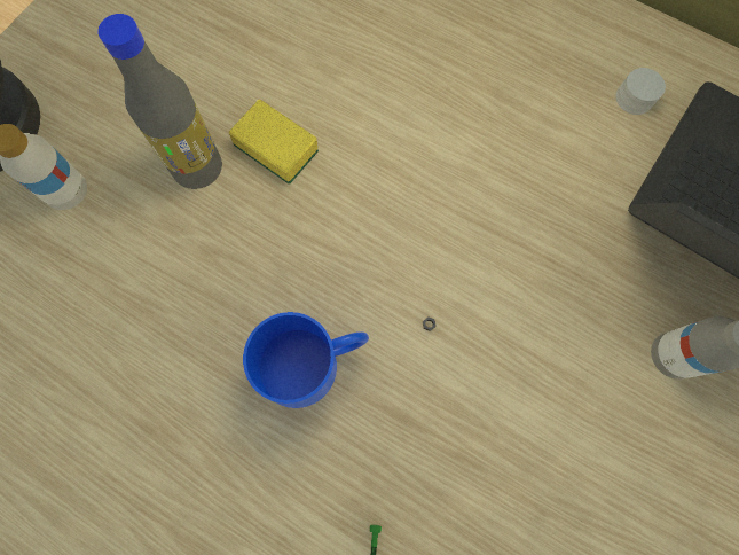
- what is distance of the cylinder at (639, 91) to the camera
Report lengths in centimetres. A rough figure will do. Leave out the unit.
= 66
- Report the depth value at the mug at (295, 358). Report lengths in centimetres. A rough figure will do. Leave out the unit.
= 59
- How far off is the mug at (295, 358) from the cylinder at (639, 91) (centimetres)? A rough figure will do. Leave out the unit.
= 51
